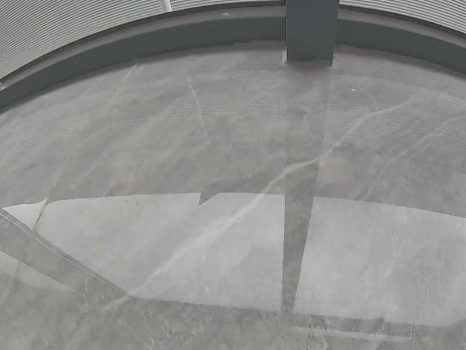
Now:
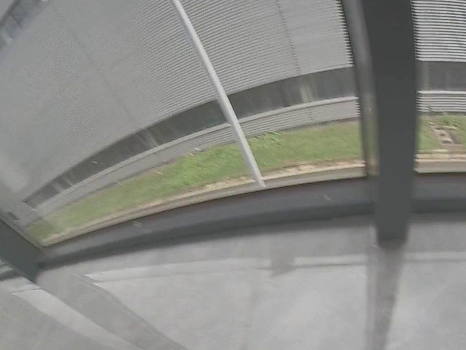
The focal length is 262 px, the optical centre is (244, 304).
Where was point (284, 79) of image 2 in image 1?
out of view
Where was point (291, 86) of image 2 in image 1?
out of view
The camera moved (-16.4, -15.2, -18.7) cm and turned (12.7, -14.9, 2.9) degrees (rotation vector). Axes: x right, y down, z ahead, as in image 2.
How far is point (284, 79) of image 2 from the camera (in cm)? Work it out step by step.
In image 1: out of view, so can't triangulate
Estimated depth: about 38.7 cm
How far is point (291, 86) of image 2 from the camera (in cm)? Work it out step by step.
In image 1: out of view, so can't triangulate
Estimated depth: about 39.5 cm
